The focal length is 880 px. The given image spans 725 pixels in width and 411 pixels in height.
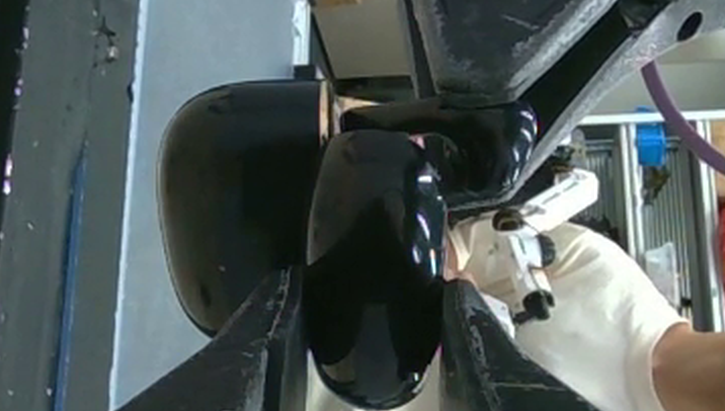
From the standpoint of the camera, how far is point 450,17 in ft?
0.474

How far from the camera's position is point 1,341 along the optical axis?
387 millimetres

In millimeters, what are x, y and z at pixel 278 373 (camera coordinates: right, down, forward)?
(-10, 21, 108)

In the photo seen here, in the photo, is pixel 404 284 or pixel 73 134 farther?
pixel 73 134

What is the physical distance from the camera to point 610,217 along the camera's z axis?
387.8 centimetres

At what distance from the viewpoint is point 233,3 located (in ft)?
2.429

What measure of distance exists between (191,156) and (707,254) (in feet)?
12.652

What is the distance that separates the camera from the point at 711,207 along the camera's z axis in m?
3.769

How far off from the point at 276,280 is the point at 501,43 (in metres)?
0.052

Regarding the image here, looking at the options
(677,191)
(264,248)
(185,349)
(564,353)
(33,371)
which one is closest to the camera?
(264,248)

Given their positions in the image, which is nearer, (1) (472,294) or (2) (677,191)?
(1) (472,294)

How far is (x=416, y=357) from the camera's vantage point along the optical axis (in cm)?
13.5

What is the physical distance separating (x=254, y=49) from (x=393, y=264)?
692mm

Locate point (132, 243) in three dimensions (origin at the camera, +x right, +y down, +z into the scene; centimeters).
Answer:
(-13.6, 2.3, 52.2)

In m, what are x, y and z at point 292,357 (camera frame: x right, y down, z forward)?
(-0.010, 0.021, 0.125)

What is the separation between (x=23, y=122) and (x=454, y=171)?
1.045ft

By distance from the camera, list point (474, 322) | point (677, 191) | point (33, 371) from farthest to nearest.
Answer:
point (677, 191) > point (33, 371) > point (474, 322)

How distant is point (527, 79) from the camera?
139mm

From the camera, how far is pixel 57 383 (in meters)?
0.433

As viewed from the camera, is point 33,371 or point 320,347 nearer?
point 320,347

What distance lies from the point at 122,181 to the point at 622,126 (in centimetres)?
366.6

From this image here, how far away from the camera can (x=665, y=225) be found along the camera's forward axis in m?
3.846

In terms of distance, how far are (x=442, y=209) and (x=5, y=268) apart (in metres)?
0.311
